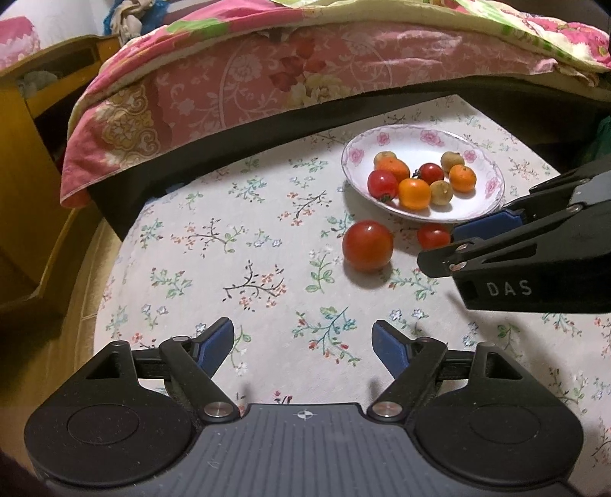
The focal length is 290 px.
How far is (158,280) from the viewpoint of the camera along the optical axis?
256 mm

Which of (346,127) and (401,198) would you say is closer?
(401,198)

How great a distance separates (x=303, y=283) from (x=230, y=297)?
0.211 ft

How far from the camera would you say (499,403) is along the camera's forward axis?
0.053 meters

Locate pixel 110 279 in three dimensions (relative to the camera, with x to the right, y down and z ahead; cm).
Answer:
(-24.3, 2.6, 29.7)

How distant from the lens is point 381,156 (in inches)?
11.83

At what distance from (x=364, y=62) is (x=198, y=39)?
0.227 m

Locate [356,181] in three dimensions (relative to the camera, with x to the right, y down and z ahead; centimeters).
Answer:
(5.1, -7.8, 27.9)

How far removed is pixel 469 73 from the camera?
1.205 ft

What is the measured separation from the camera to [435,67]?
34.7 cm

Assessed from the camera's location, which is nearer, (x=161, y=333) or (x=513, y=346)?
(x=513, y=346)

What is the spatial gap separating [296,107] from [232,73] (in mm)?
99

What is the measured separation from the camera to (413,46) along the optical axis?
1.067 feet

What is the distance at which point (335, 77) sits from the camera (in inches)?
13.15

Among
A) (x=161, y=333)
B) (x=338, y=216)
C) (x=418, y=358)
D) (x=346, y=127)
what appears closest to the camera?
(x=418, y=358)

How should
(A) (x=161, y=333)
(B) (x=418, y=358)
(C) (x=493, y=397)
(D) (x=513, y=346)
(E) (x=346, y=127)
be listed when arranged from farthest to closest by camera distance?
(E) (x=346, y=127) → (A) (x=161, y=333) → (D) (x=513, y=346) → (B) (x=418, y=358) → (C) (x=493, y=397)

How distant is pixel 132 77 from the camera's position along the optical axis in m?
0.264

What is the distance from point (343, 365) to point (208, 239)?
186mm

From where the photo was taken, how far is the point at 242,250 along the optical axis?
0.271 meters

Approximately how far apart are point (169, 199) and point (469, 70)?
0.536m

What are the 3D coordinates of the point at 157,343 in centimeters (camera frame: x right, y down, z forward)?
(-12.5, 7.1, 21.2)

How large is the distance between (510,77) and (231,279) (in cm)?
65.8

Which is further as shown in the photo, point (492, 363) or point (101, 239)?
point (101, 239)
